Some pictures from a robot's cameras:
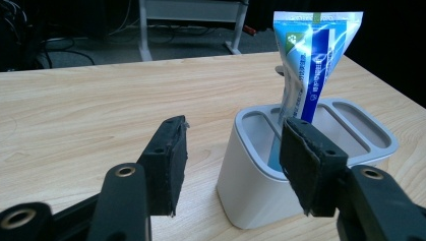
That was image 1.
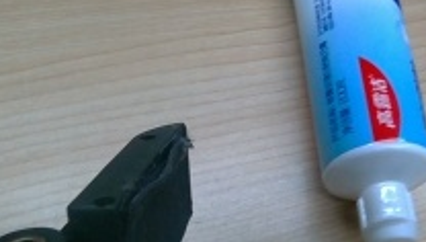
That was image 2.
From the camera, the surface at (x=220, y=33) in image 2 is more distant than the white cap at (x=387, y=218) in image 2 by 81 mm.
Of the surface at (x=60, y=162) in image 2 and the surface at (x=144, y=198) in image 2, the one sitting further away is the surface at (x=60, y=162) in image 2.
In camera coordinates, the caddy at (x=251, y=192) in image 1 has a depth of 180 mm.
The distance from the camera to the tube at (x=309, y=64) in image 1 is 157 mm.
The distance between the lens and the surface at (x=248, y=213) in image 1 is 201 mm.
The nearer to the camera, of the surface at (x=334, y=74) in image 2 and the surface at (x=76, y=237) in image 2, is the surface at (x=76, y=237) in image 2.
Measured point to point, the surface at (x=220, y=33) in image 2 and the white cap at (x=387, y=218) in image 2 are 117 mm apart.
